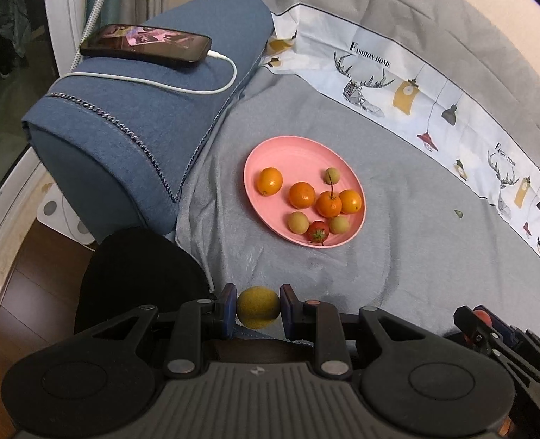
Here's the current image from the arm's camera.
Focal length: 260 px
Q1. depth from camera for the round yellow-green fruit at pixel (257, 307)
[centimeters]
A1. 12.6 cm

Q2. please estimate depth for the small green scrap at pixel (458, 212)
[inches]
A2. 20.5 in

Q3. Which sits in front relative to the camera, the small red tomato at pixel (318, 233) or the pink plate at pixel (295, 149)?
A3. the small red tomato

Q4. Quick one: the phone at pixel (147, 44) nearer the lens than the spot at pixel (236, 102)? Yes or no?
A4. yes

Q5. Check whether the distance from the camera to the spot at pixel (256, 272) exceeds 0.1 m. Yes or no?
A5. yes

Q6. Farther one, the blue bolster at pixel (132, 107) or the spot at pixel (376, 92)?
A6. the spot at pixel (376, 92)

